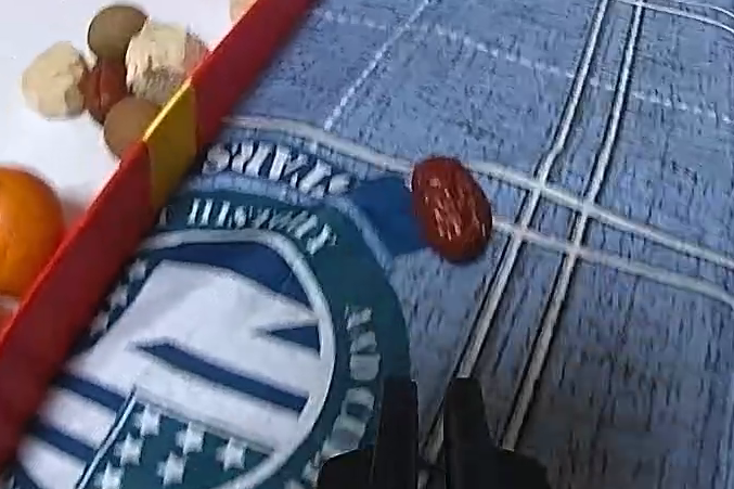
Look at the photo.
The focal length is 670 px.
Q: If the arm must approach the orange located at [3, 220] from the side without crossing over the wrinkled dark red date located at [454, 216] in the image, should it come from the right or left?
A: left
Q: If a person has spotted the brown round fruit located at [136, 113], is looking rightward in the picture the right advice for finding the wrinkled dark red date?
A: yes
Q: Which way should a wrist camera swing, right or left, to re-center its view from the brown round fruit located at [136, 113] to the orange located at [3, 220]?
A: left
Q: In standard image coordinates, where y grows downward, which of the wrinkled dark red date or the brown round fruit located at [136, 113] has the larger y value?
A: the wrinkled dark red date
